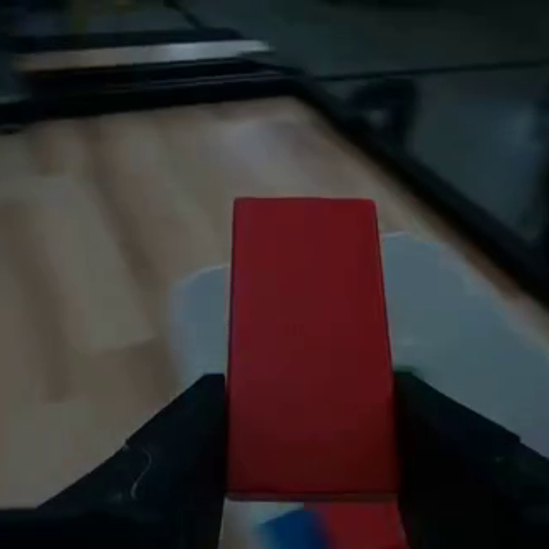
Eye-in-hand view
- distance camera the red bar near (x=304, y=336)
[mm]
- It's about 101mm away.
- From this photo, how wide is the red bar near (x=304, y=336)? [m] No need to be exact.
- 0.03m or so.
